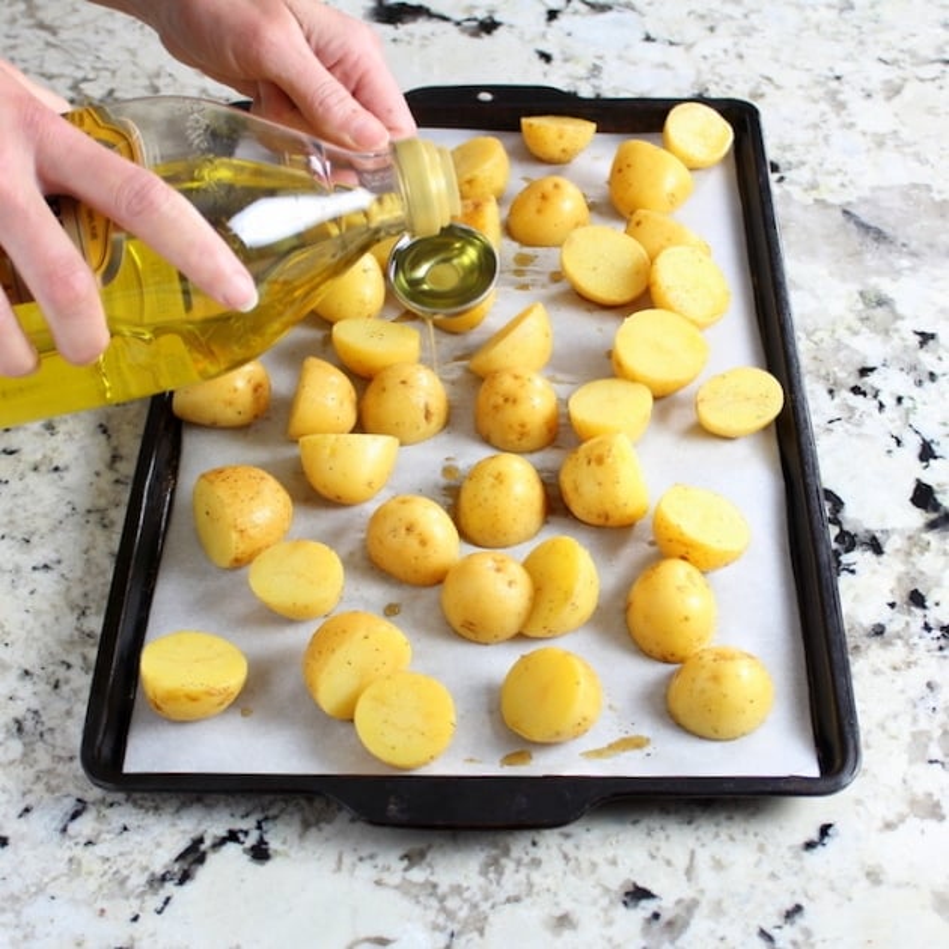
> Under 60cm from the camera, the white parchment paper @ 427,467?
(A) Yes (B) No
(B) No
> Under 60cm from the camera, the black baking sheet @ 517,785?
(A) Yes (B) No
(B) No
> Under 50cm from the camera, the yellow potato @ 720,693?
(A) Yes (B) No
(B) No
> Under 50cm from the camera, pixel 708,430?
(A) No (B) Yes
(A) No
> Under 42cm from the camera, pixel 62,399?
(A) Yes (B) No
(B) No
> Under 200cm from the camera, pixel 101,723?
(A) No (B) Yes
(B) Yes
